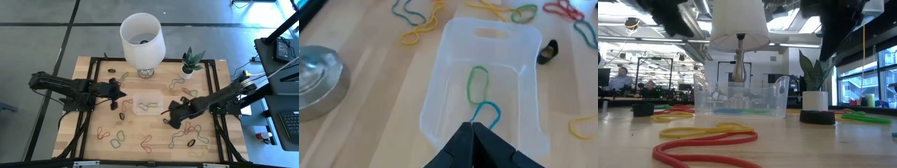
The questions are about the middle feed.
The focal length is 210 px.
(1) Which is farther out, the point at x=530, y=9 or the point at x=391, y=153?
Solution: The point at x=530, y=9
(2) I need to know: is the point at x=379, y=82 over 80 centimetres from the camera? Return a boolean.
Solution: False
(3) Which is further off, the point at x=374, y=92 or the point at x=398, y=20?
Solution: The point at x=398, y=20
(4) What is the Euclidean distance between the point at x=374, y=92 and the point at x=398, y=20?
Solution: 18.1 centimetres
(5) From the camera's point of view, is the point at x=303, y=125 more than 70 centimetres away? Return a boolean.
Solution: False
